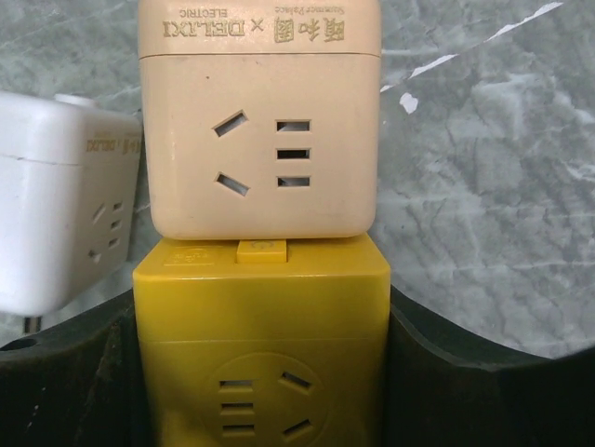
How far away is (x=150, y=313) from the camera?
0.087 metres

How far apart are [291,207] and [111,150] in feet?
0.207

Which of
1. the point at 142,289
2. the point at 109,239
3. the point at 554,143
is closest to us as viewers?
the point at 142,289

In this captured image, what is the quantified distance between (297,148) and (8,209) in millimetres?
74

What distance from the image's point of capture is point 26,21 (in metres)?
0.142

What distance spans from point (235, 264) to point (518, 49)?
5.12 inches

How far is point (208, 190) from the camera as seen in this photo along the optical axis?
0.092 m

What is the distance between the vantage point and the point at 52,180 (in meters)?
0.098

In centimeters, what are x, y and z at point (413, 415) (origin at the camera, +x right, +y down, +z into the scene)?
(2.3, 3.8, 8.0)

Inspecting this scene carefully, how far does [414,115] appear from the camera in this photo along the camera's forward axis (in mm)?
150

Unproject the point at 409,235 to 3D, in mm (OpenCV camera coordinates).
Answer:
(44, 5, 159)

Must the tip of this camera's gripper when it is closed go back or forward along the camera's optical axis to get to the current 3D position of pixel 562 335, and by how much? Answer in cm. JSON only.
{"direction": "forward", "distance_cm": 1.9}

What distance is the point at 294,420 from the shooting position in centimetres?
9.5

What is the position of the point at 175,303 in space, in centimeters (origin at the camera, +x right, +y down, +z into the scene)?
(-2.7, 1.7, 8.7)

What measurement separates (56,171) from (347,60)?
0.075 metres

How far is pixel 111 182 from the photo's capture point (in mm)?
124

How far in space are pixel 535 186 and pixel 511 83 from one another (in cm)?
4.0

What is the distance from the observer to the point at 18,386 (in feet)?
0.175

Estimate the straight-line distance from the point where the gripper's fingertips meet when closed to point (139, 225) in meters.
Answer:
0.055

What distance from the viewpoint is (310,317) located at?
8.9 centimetres

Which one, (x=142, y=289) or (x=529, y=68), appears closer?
(x=142, y=289)

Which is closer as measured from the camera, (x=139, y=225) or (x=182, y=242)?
(x=182, y=242)

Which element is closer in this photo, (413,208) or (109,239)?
(109,239)

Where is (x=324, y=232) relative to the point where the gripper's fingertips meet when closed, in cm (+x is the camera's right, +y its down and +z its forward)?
(1.6, -1.6, -5.3)

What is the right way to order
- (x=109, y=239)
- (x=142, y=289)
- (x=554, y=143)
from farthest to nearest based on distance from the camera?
(x=554, y=143)
(x=109, y=239)
(x=142, y=289)

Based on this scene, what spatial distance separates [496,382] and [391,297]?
0.057m

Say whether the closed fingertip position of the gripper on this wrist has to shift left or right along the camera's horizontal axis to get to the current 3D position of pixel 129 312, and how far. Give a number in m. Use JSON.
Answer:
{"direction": "left", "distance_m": 0.030}
